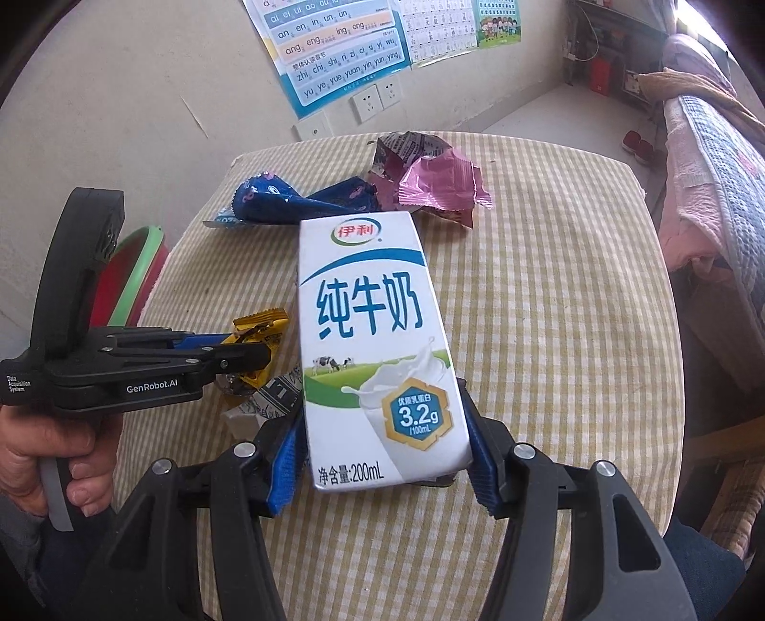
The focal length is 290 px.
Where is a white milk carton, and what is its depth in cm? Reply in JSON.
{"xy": [383, 406], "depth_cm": 8.9}
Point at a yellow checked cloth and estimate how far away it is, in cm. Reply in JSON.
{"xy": [556, 305], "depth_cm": 17.4}
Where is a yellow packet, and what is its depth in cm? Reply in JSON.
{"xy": [267, 326], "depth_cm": 19.1}
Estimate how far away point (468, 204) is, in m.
0.185
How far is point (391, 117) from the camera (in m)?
0.704
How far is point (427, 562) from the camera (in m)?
0.124
